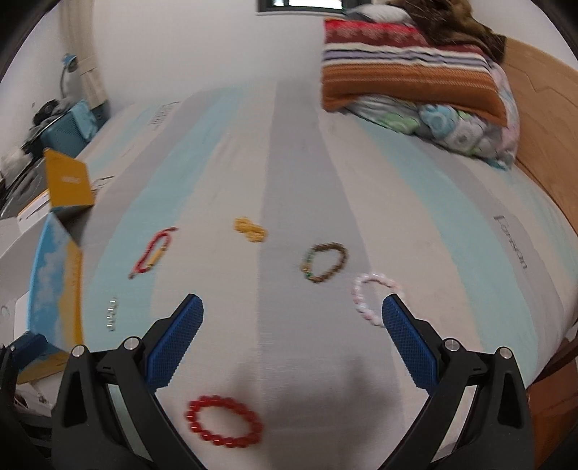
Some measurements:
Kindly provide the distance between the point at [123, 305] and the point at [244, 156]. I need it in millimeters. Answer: 408
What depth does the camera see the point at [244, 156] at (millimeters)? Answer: 496
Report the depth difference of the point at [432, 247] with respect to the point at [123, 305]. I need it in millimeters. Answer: 70
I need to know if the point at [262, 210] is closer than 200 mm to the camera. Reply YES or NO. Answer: NO.
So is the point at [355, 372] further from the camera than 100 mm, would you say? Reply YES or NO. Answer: YES.
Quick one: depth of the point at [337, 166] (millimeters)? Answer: 461
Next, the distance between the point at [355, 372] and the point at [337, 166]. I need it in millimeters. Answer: 395
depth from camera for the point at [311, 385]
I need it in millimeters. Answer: 194
